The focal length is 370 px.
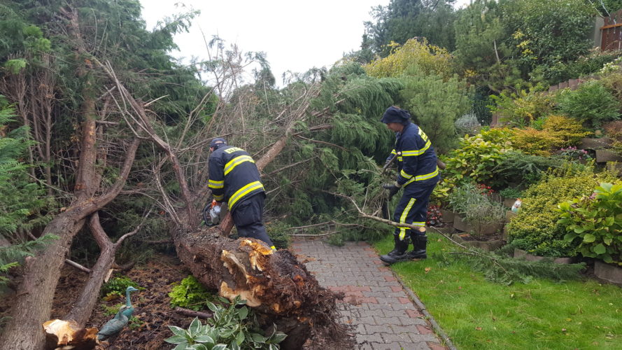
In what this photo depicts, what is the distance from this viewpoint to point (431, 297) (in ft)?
12.6

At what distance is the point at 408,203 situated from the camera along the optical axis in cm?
495

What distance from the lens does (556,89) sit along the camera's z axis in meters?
8.38

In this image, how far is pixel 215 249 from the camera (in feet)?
11.1

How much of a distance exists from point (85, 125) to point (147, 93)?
1.06 metres

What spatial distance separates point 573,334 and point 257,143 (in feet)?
15.6

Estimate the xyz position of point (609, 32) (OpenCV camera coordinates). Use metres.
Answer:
(7.86, -3.75, 9.68)

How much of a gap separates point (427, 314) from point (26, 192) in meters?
3.84

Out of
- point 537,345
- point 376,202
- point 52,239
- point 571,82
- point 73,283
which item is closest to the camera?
point 537,345

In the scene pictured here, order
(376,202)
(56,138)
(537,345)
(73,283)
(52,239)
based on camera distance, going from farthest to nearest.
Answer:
1. (376,202)
2. (56,138)
3. (73,283)
4. (52,239)
5. (537,345)

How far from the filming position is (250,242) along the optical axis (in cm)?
308

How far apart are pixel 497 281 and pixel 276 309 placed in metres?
2.80

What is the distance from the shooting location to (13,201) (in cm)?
299

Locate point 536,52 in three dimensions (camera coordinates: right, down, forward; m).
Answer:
(6.39, -3.48, 10.44)

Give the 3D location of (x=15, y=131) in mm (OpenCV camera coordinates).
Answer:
(-2949, -430, 3676)

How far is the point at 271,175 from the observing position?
6.31 metres

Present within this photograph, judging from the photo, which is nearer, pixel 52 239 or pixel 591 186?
pixel 52 239

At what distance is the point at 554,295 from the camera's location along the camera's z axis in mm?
3664

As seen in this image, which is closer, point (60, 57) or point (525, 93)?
point (60, 57)

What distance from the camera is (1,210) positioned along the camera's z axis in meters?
2.92

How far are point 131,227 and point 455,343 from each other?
13.7 feet

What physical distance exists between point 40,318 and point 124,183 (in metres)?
2.38
